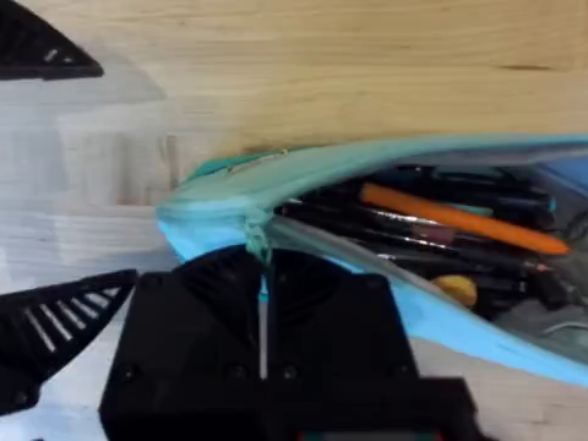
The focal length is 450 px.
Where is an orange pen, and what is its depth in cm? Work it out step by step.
Position in the image: (463, 217)
Opposite edges: (363, 190), (567, 250)
Size in pixels = √((567 - 363)² + (250 - 190)²) = 213 px
Real size ≈ 11.2 cm
Depth = focal length · real size / size in pixels = 450 · 11.2 / 213 = 23.7 cm
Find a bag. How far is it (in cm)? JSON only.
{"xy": [414, 245], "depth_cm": 23.7}
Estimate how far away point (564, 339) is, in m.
0.212
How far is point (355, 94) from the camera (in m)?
0.274
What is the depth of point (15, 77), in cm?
18.7
